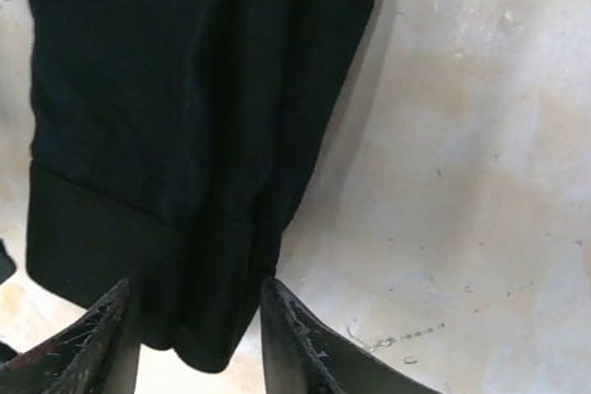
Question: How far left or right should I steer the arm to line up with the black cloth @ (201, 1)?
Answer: Right 1 mm.

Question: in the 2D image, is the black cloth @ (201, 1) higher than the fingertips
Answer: Yes.

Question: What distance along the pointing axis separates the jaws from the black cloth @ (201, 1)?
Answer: 39 mm.

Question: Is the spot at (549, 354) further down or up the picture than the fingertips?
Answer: Down.

